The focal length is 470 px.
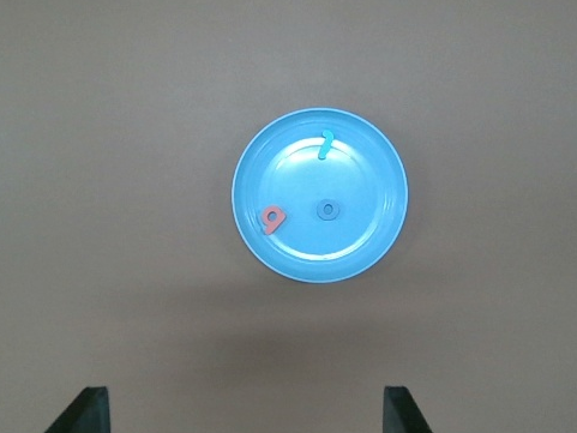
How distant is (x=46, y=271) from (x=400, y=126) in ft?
1.507

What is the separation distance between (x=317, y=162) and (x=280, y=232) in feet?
0.300

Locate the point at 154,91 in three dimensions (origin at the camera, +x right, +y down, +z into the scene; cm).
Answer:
(-15.7, -14.6, 54.0)

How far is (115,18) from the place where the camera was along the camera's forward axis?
532 millimetres

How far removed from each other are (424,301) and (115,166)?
0.402m

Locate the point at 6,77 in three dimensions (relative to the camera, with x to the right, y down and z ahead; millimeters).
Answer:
(-333, -164, 539)

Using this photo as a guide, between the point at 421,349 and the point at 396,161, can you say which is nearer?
the point at 396,161

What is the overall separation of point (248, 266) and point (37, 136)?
0.971 ft

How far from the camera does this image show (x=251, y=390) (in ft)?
1.870

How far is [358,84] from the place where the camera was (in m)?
0.538

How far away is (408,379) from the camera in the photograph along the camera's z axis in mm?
568

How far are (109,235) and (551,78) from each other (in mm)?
547

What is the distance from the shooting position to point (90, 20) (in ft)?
1.749

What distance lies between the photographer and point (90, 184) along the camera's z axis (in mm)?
549

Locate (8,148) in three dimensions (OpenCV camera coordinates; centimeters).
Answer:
(-33.5, -8.2, 54.6)

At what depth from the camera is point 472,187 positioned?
54.8 centimetres

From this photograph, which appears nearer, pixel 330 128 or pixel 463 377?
pixel 330 128

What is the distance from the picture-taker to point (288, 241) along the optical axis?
1.790 ft

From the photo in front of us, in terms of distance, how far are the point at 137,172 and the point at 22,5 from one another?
0.767ft

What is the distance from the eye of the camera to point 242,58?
536 millimetres
